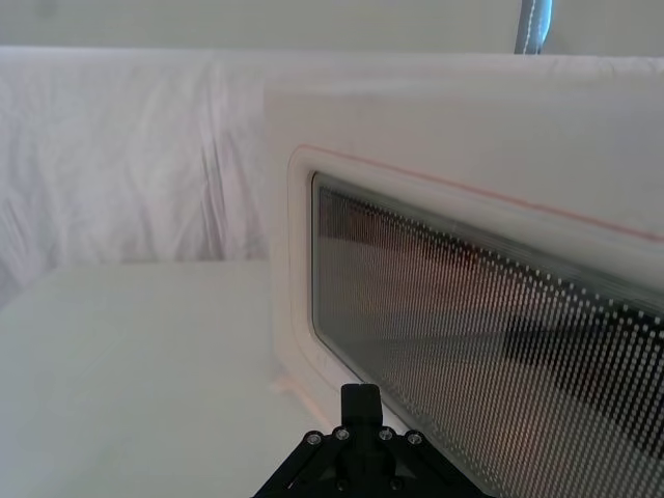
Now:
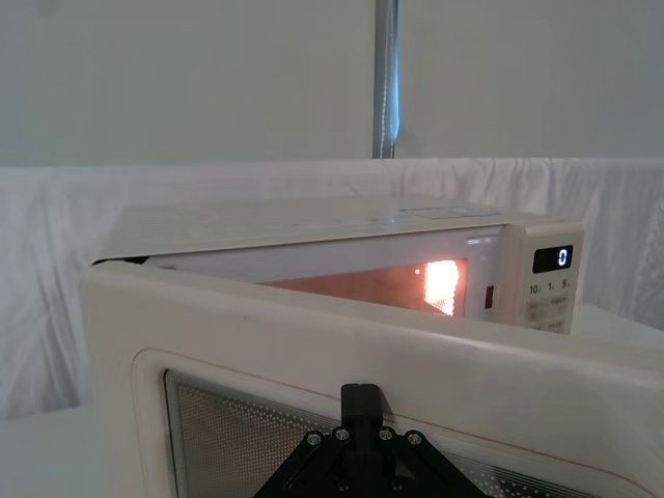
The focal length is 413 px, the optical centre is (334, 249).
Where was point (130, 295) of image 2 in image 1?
[312, 86]
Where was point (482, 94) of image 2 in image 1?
out of view
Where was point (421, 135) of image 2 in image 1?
[574, 38]
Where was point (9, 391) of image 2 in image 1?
[177, 244]
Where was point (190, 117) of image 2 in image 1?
[329, 15]
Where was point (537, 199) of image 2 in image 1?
out of view
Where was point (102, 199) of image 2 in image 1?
[254, 81]
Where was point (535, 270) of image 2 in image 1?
out of view
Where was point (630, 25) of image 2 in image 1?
out of view
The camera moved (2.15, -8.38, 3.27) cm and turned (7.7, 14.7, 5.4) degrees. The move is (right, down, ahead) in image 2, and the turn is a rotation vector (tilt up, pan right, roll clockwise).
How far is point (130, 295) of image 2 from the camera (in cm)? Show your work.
Match in image 1: (312, 86)
Lens distortion: small
Without the rotation = (312, 86) rotated by (-7.7, -14.7, -5.4) degrees = (192, 149)
Parallax in y = 149 - 295 = -146 px
Pixels from centre = 149 - 249 = -100 px
Depth = (focal length · move down - pixels from centre · move ahead) / parallax = (413 · (-8.38) - (-100) · 3.27) / (-146) = (-3460.94 - (-327)) / (-146) = -3133.94 / (-146) = 21.5 cm
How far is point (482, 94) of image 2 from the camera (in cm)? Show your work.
Match in image 1: out of view, so can't triangulate
Depth by eye ≈ 103.6 cm
